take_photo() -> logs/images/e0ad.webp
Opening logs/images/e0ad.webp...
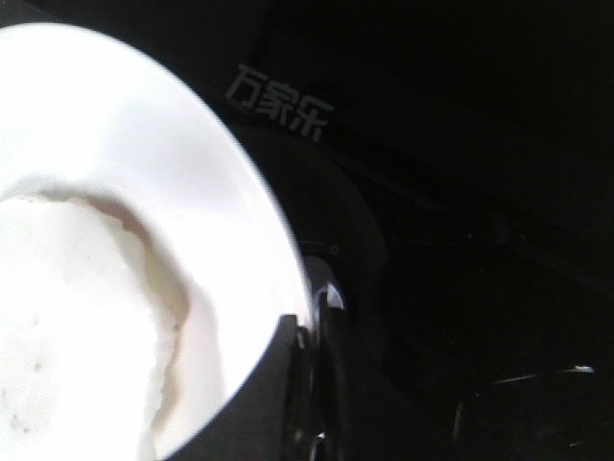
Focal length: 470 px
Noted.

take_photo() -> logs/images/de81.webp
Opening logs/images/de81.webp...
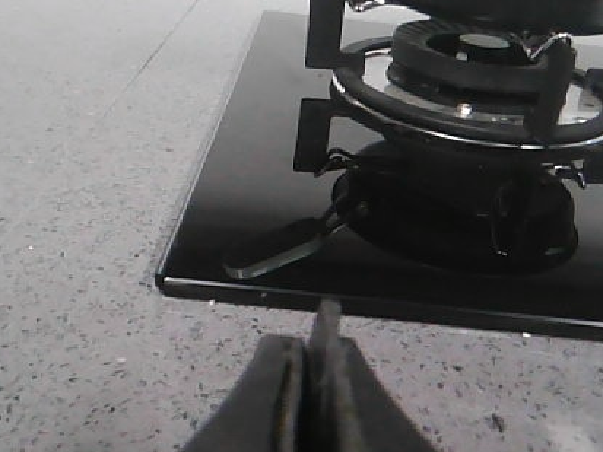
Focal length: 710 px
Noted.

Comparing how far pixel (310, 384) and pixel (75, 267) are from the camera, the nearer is pixel (310, 384).
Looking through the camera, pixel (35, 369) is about 0.205m away.
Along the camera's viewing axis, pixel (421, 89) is 0.409m out.
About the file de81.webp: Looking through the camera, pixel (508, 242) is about 0.289m away.
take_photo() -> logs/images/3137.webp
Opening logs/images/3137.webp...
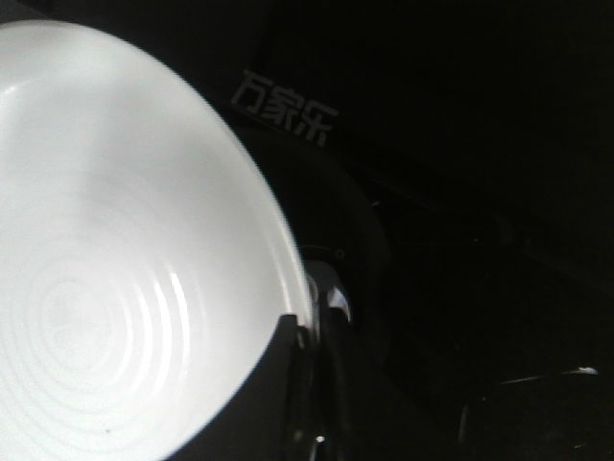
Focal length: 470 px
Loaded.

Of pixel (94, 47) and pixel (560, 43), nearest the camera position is pixel (94, 47).
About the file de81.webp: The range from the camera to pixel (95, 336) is 0.220m.
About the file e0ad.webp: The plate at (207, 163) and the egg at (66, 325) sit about 0.073m from each other.
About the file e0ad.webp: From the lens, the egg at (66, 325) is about 0.160m away.
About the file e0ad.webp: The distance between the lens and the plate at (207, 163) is 0.151m.
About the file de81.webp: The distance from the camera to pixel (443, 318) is 0.245m.
